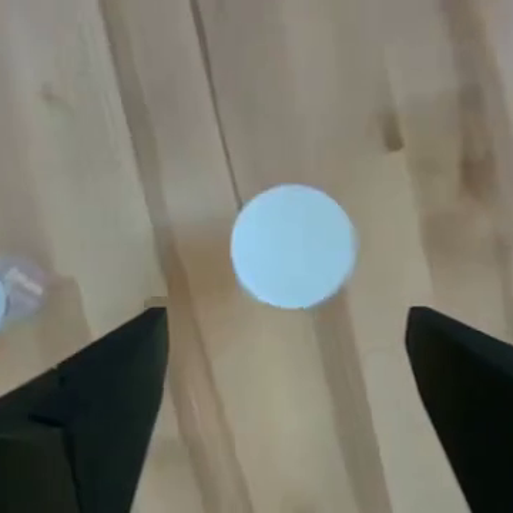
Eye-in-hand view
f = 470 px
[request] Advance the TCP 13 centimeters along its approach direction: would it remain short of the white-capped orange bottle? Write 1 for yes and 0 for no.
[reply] 0
